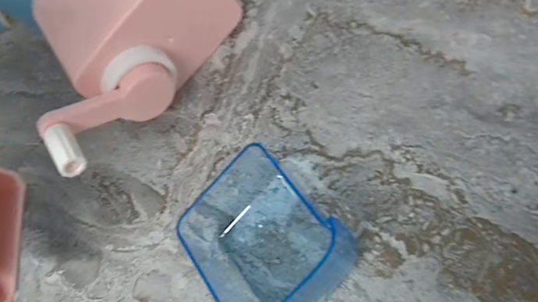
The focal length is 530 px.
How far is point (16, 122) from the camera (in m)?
0.321
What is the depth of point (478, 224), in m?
0.192
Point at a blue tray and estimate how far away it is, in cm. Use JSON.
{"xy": [264, 243], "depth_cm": 22.9}
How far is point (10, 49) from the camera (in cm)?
34.0
